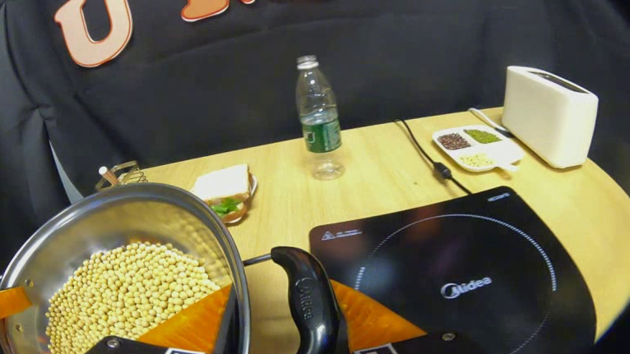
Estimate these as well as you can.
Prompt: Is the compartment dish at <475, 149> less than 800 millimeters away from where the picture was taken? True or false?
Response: True

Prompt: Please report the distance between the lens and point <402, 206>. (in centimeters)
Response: 37.5 centimeters

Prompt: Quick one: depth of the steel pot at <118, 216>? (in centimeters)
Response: 19.4 centimeters

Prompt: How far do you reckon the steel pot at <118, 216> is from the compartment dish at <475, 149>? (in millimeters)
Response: 545 millimeters

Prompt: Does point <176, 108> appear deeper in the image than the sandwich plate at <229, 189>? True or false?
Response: True

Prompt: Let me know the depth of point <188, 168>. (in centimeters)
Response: 66.2 centimeters

